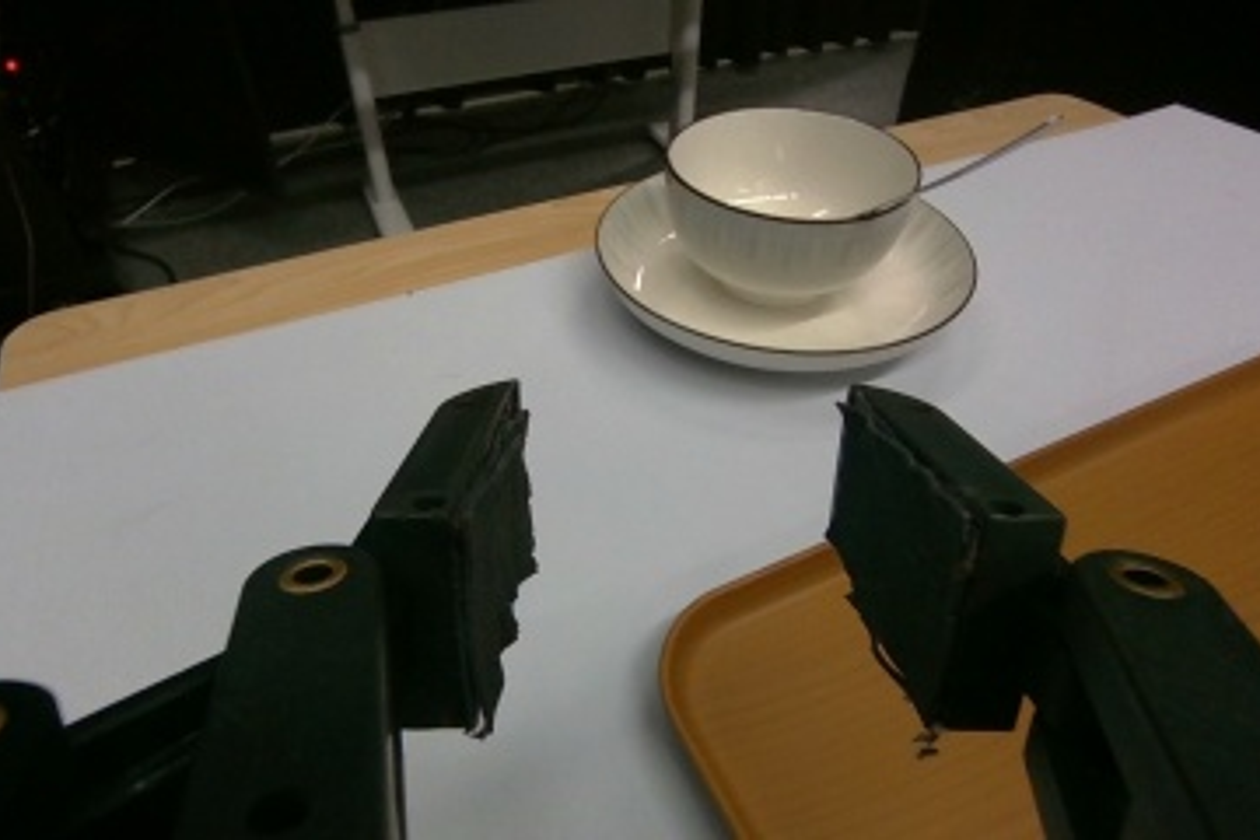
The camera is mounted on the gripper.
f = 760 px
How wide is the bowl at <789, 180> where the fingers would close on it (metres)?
Approx. 0.099 m

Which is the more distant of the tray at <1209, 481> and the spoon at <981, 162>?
The spoon

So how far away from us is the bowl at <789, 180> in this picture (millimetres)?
Approx. 391 mm

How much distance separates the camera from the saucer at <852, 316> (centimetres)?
Approx. 36.8 cm

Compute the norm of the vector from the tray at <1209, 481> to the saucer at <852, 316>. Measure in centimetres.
Approx. 15.7 cm

